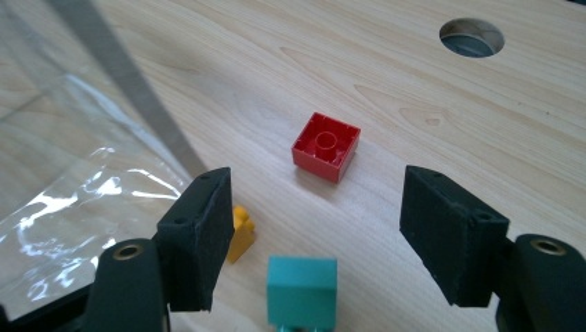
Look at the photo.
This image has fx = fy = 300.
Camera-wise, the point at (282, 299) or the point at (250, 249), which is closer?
point at (282, 299)
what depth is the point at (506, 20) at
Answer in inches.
10.0
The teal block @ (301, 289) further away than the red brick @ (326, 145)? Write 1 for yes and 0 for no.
0
